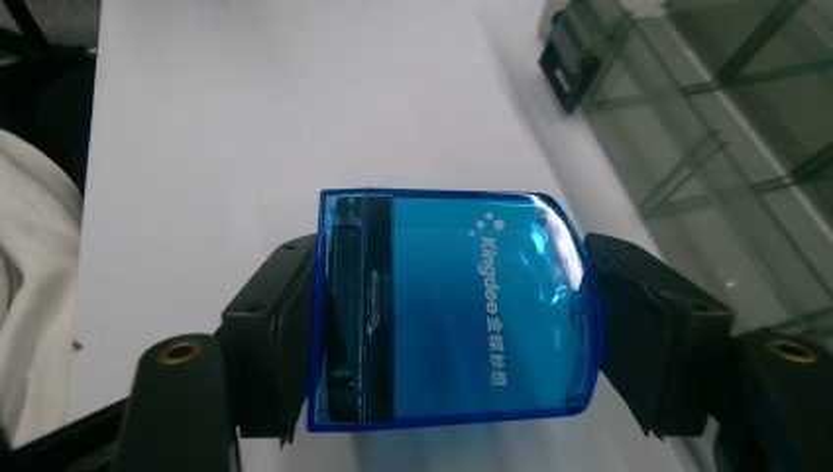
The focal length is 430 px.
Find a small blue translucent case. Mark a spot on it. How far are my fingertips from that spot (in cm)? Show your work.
Where the fingertips would meet: at (449, 260), depth ≈ 11.2 cm
Small blue translucent case: at (458, 313), depth ≈ 7.6 cm
Forward = object depth - fingertip depth = 7.6 - 11.2 = -3.6 cm
Right of the fingertips ≈ -0.1 cm
Down from the fingertips ≈ 0.7 cm
Distance = √(forward² + right² + down²) = √((-3.6)² + (-0.1)² + 0.7²) = 3.7 cm
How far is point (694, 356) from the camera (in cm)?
6.6
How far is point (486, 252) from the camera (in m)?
0.08
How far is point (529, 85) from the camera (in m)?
0.17
